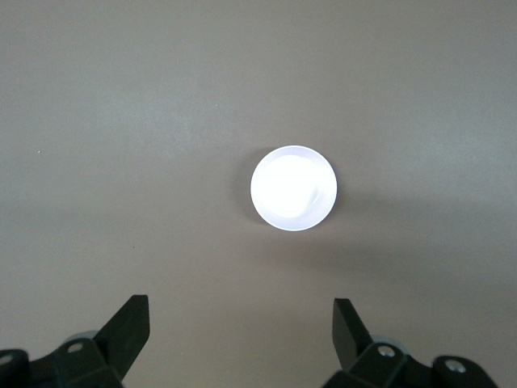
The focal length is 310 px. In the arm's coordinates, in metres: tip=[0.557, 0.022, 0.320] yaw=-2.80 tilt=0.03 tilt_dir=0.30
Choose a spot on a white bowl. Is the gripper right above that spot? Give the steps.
White bowl: pixel (293, 181)
Going straight down, the gripper lands at: (260, 219)
Offset right in the picture ≈ 0.051 m
Offset up in the picture ≈ 0.058 m
Picture right, in the arm's axes = (cos(yaw), sin(yaw)) = (cos(-2.80), sin(-2.80)) = (-0.942, -0.335)
Picture up, in the arm's axes = (-sin(yaw), cos(yaw)) = (0.335, -0.942)
Move = offset right × picture right + offset up × picture up = 0.051 × (-0.942, -0.335) + 0.058 × (0.335, -0.942) = (-0.029, -0.072) m
New position = tip + move = (0.557, 0.022) + (-0.029, -0.072) = (0.528, -0.050) m
Length of the move = √((-0.029)² + (-0.072)²) = 0.078 m
Lined up (within 0.02 m)? 0.078 ≥ 0.02, so no
